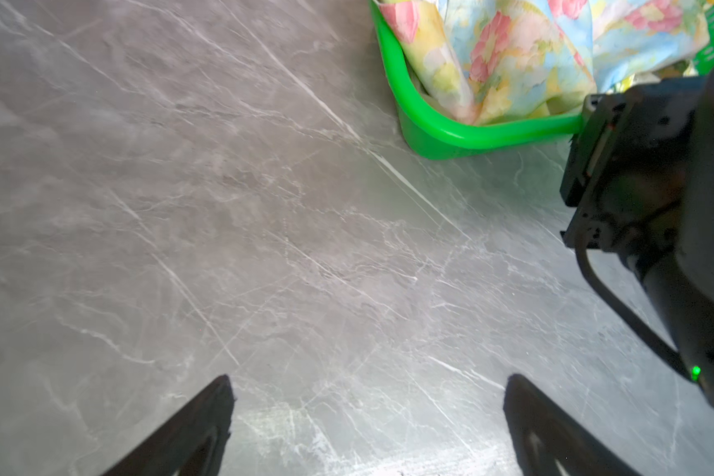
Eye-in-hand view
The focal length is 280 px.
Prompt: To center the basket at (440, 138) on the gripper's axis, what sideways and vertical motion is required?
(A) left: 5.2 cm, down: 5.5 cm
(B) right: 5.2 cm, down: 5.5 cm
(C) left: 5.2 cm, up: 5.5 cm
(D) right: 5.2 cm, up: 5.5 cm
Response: D

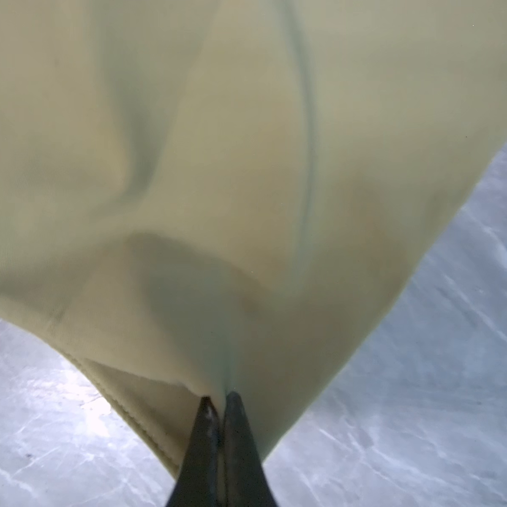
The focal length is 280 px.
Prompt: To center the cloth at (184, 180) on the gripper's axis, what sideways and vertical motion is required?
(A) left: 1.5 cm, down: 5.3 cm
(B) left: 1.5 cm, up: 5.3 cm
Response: B

